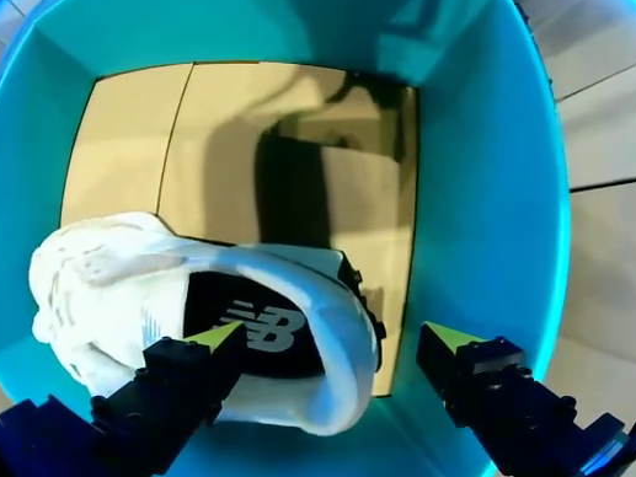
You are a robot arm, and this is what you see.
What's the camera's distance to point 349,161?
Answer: 19.6 centimetres
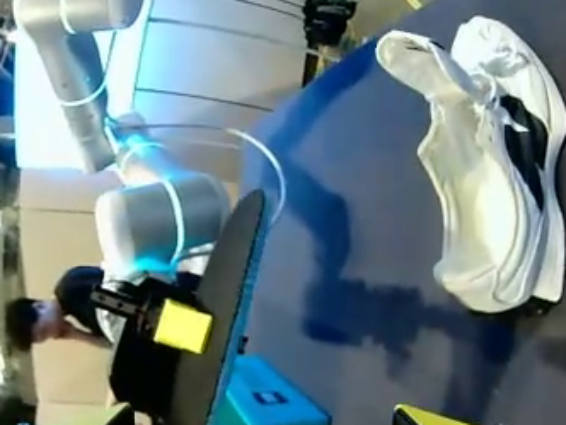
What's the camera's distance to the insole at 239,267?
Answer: 17.6 centimetres
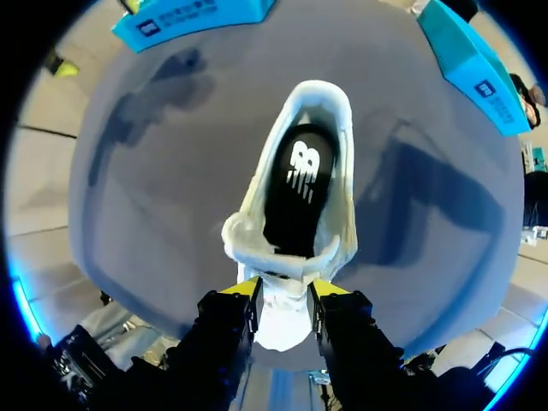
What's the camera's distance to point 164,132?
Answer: 21.9 centimetres
